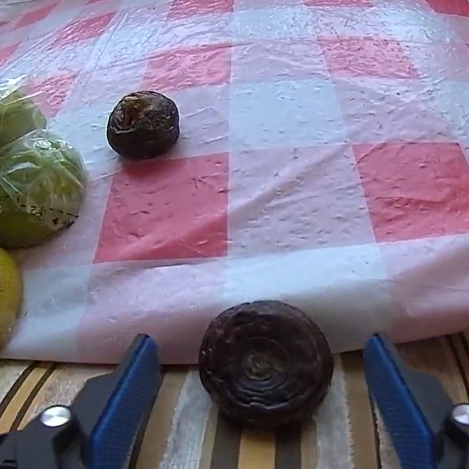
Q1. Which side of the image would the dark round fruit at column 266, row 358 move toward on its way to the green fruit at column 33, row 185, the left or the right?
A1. left

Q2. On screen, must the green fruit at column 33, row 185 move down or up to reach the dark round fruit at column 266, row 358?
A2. down

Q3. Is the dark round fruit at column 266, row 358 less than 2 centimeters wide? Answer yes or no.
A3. No.

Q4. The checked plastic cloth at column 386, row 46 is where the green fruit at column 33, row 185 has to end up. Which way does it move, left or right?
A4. right

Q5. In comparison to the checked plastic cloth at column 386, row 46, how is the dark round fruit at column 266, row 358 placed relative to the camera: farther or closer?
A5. closer

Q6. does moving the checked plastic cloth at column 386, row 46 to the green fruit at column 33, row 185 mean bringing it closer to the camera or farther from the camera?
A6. closer

